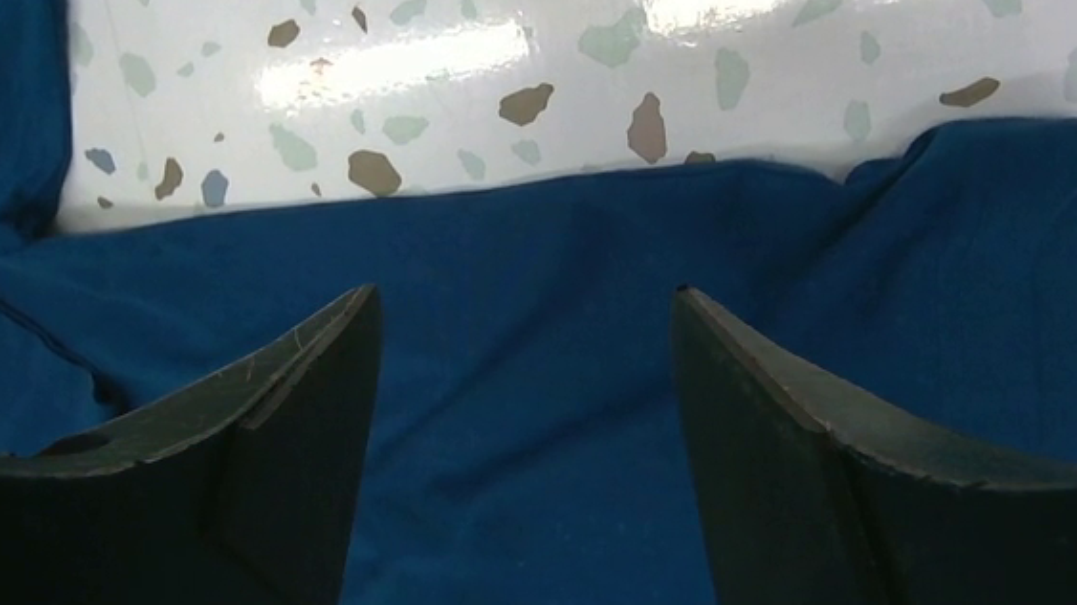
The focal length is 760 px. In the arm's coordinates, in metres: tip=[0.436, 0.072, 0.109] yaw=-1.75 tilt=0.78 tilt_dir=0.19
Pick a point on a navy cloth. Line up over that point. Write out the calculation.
Navy cloth: pixel (528, 529)
Where the gripper would land: (623, 227)
Gap right in the image ~ -0.032 m
Gap up in the image ~ -0.110 m
Image right, in the arm's axes = (cos(yaw), sin(yaw)) = (cos(-1.75), sin(-1.75)) = (-0.178, -0.984)
Image up, in the arm's axes = (-sin(yaw), cos(yaw)) = (0.984, -0.178)
Move = gap right * image right + gap up * image up = -0.032 * (-0.178, -0.984) + (-0.110) * (0.984, -0.178) = (-0.103, 0.051) m
New position = tip + move = (0.436, 0.072) + (-0.103, 0.051) = (0.333, 0.123) m
Length of the move = sqrt((-0.103)**2 + 0.051**2) = 0.115 m
Lined up before the move (within 0.02 m)? 0.115 >= 0.02, so no
